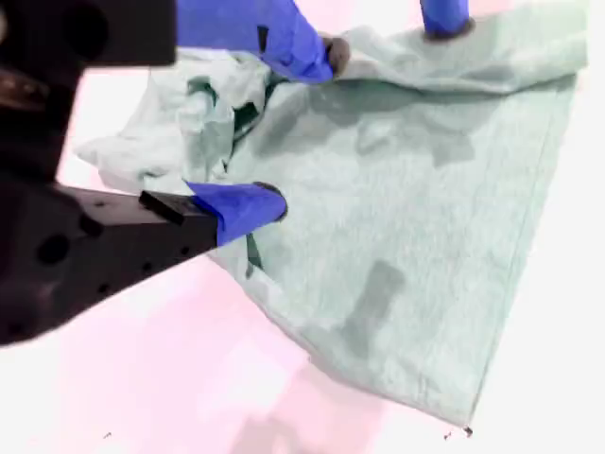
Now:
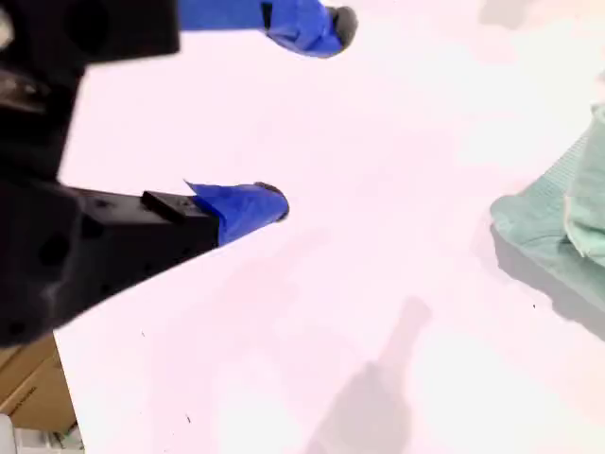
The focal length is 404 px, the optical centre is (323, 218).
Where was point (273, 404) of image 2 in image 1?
[23, 440]
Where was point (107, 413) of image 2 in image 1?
out of view
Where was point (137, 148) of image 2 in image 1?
out of view
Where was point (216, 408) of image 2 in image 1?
out of view
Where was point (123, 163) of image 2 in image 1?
out of view
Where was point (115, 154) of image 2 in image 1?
out of view
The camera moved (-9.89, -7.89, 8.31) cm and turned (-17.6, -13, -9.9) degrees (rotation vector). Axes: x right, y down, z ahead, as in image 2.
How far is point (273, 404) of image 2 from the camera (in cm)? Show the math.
In image 1: (23, 440)
Lens distortion: too large to triangulate
Estimated depth ≈ 21.9 cm
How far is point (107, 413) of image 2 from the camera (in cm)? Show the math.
In image 1: out of view, so can't triangulate
Estimated depth ≈ 32.2 cm
